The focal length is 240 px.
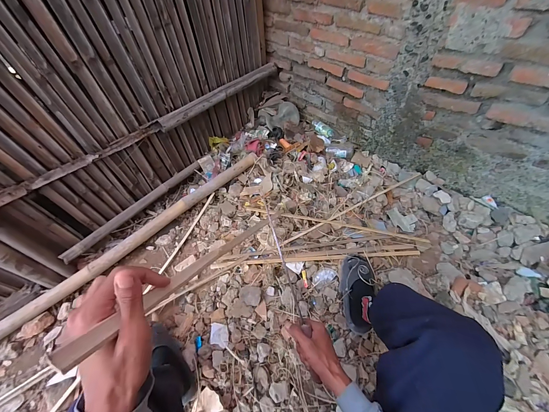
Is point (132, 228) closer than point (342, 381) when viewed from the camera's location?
No

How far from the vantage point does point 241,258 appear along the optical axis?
3.463 feet

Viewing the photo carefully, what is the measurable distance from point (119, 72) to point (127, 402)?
3.551 ft

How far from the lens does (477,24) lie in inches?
32.39

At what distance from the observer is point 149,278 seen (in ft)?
0.93

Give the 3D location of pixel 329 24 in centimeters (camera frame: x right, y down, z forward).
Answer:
(26.4, -86.2, 114.3)

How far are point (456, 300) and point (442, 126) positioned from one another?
2.490ft

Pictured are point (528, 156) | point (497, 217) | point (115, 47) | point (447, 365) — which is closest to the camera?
point (447, 365)

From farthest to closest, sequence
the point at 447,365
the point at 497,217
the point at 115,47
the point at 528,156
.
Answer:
the point at 497,217 → the point at 528,156 → the point at 115,47 → the point at 447,365

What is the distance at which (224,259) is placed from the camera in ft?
3.56

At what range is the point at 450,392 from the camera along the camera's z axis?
1.321 ft

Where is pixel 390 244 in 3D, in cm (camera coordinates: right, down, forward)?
(53.5, 17.5, 110.7)

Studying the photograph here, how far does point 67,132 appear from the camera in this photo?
88.1 cm

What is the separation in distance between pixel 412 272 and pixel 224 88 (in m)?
1.27

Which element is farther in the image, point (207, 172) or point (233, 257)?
point (207, 172)

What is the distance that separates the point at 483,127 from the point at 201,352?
1.46 m

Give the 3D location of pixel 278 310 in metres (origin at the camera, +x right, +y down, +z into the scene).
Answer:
(0.015, 0.405, 0.928)

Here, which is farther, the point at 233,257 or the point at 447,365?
the point at 233,257

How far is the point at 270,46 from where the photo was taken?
1443 mm

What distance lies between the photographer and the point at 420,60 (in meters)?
0.99

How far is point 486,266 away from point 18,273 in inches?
76.67

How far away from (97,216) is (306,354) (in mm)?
1110

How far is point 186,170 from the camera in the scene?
1354 millimetres
